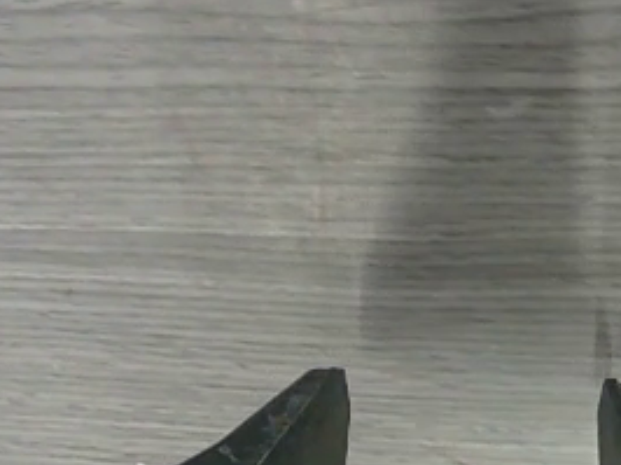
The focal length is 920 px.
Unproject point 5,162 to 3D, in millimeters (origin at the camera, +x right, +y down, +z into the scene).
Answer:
(-49, -11, 162)

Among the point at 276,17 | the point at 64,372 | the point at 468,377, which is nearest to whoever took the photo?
the point at 276,17

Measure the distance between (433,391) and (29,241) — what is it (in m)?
0.075

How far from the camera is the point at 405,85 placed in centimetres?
13.6

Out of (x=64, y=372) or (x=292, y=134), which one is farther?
(x=64, y=372)

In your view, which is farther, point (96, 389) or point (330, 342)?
point (96, 389)

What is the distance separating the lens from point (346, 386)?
0.515 feet

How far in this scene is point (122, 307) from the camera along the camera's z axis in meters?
0.170

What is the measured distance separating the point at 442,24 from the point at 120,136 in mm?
55

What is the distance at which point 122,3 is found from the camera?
143mm

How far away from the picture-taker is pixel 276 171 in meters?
0.149

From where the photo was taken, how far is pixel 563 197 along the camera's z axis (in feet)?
0.448

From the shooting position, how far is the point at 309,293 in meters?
0.158

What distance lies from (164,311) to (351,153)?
4.8 cm

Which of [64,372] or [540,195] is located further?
[64,372]

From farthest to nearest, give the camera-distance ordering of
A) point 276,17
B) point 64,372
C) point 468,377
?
point 64,372 > point 468,377 > point 276,17

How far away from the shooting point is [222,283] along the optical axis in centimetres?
16.2

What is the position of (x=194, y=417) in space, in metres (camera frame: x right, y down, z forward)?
(-0.021, 0.035, 0.179)

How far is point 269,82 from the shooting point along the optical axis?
142 mm

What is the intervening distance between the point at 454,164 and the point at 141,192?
0.172 ft

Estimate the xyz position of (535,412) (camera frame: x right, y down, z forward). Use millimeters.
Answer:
(40, 32, 157)

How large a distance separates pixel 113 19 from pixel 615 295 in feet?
0.287

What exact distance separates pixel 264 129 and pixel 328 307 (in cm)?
3.3
